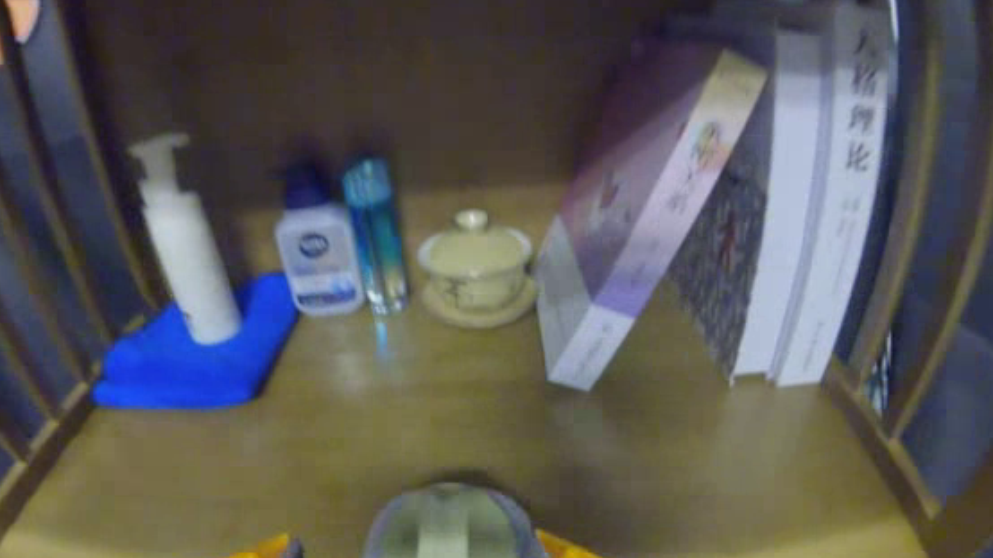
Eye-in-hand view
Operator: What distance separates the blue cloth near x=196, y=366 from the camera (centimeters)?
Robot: About 38.6 cm
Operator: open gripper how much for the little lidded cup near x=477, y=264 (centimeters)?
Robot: About 7.5 cm
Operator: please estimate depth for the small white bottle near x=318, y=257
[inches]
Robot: About 17.3 in
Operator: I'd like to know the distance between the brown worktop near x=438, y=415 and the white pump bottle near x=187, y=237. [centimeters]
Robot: About 22.8 cm
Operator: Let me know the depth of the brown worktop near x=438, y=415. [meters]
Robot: About 0.350 m
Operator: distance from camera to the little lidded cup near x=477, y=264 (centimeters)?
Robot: About 39.4 cm
